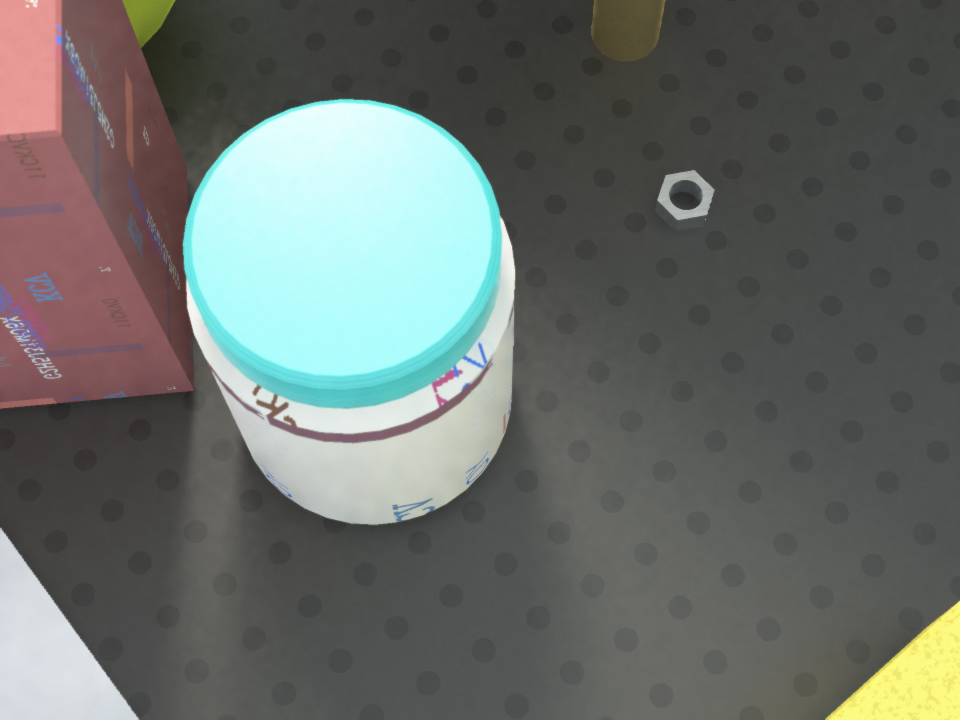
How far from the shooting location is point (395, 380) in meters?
0.298

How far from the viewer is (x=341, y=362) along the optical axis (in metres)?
0.297

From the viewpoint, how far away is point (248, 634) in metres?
0.374

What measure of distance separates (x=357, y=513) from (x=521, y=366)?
0.191 ft

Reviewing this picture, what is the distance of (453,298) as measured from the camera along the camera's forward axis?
0.988 ft

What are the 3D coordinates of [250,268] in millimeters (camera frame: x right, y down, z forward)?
(-43, -17, 304)

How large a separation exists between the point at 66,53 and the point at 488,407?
0.380ft

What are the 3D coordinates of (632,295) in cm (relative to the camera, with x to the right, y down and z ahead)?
(3.8, -1.6, 40.3)

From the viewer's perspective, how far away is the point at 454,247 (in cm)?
30.5

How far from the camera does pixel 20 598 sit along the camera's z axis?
1.231ft

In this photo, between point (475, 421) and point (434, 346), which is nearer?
point (434, 346)

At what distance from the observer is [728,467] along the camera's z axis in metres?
0.387

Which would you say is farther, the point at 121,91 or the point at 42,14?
the point at 121,91

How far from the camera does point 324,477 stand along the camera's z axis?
0.344 metres

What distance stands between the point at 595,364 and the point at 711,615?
6.7 centimetres

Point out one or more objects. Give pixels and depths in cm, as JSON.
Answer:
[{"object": "nut", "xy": [688, 186], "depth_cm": 41.0}]

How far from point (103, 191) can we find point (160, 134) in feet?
0.249

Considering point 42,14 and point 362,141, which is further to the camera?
point 362,141
